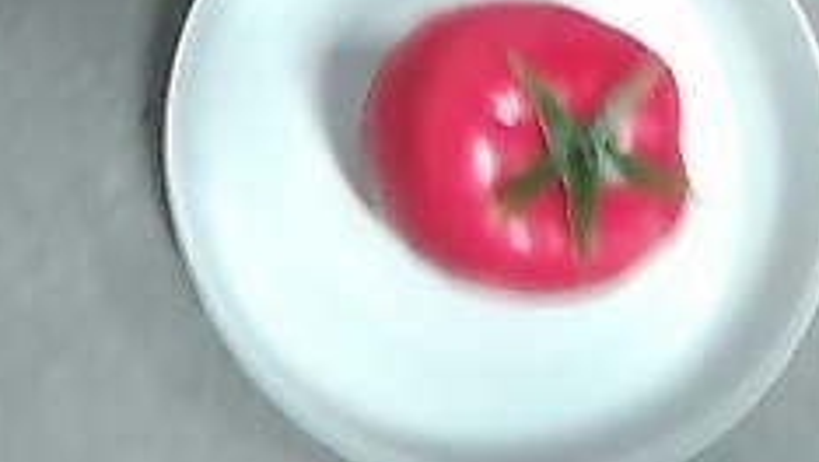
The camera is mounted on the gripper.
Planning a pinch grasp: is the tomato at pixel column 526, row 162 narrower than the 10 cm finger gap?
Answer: yes
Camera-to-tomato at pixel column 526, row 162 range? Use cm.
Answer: 37.7 cm
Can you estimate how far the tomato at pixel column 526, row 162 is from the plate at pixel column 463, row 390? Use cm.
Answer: 8.1 cm
